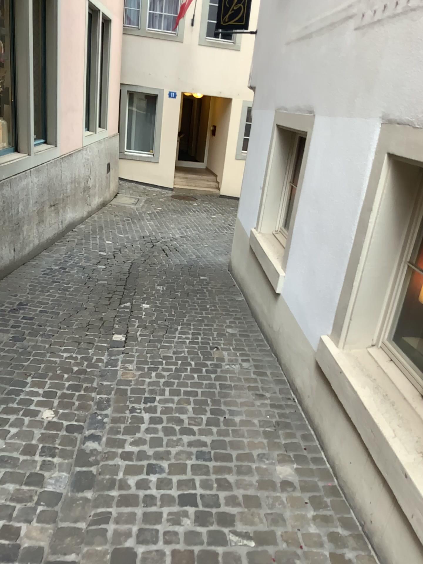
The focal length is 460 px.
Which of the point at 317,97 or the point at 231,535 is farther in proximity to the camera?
the point at 317,97

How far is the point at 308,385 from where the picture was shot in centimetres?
283

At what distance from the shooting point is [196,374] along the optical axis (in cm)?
328

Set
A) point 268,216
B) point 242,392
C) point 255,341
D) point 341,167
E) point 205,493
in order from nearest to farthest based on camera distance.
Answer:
1. point 205,493
2. point 341,167
3. point 242,392
4. point 255,341
5. point 268,216

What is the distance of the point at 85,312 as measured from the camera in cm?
423

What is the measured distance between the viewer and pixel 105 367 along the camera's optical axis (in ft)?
10.7

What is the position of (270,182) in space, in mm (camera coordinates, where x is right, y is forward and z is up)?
(624, 4812, 962)

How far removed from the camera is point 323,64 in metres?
3.08

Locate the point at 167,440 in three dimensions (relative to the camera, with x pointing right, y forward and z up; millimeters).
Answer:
(-235, 2525, -895)

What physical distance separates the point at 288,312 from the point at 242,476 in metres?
1.40

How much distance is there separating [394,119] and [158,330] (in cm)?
259

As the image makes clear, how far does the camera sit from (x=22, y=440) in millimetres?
2389

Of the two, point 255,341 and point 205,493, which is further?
point 255,341

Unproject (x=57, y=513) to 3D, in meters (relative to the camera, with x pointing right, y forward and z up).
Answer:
(-0.65, 1.97, -1.01)

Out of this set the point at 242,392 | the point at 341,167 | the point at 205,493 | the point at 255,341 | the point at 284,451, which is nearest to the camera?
the point at 205,493

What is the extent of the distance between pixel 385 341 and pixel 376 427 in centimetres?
69

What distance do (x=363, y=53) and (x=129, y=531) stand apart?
2.55m

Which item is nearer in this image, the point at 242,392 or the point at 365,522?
the point at 365,522

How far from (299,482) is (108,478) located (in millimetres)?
927

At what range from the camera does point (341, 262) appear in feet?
8.41

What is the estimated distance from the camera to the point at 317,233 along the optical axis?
2.99 m

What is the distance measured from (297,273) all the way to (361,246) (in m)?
0.97

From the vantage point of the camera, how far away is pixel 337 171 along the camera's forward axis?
2740mm
